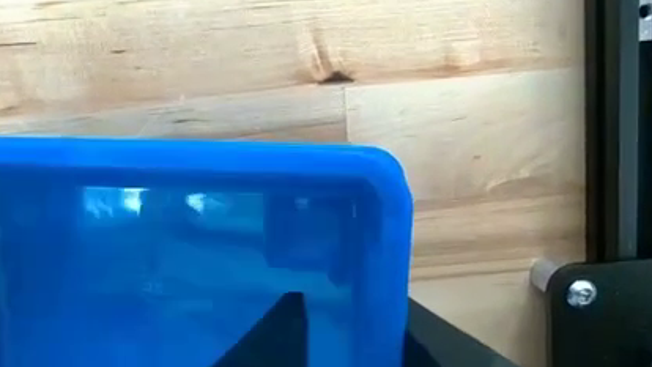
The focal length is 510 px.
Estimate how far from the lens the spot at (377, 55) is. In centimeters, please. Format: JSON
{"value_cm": 19.0}

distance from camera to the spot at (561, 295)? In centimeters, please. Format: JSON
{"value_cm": 17.6}

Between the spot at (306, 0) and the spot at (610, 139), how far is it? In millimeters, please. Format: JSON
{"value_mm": 116}

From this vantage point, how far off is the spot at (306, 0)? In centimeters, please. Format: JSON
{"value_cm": 18.7}

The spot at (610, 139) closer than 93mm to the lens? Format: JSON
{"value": false}

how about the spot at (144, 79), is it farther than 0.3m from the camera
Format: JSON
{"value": false}

